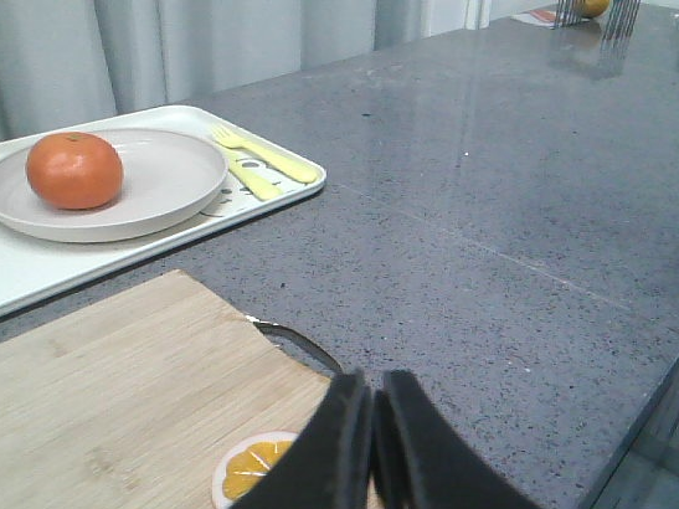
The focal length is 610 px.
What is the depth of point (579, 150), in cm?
69.1
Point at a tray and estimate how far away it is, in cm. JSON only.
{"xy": [21, 270], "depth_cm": 44.4}
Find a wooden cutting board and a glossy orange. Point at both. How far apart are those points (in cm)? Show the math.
Wooden cutting board: at (111, 410), depth ≈ 32.4 cm
Glossy orange: at (75, 168), depth ≈ 48.0 cm
Difference in the image plane ≈ 18.0 cm
Depth difference = 48.0 − 32.4 = 15.6 cm
Total distance = √(difference in the image plane² + depth difference²) = √(18.0² + 15.6²) = 23.8 cm
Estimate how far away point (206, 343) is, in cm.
37.0
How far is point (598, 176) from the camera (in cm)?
63.6
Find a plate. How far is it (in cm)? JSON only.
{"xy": [174, 170], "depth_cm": 59.2}
